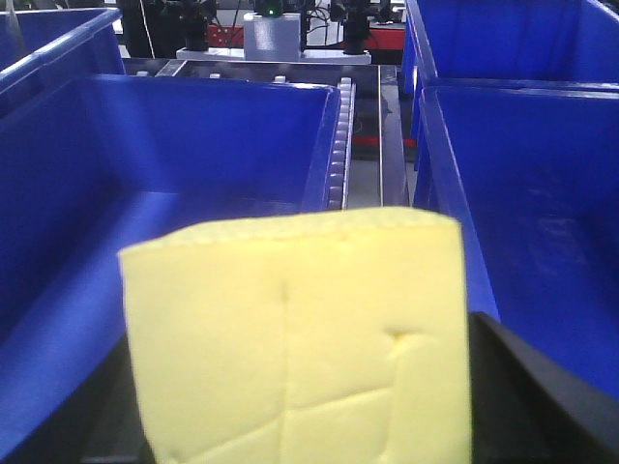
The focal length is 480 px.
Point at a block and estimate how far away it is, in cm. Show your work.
Pixel: (291, 280)
Opposite edges: (130, 346), (467, 333)
Size in the image = √((467 - 130)² + (346 - 333)²) = 337 px
Real size ≈ 5.9 cm
Distance from the camera = focal length × real size / size in the image = 480 × 5.9 / 337 = 8.4 cm
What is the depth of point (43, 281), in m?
0.547
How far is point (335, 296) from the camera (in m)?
0.081
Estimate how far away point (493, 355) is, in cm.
9.8
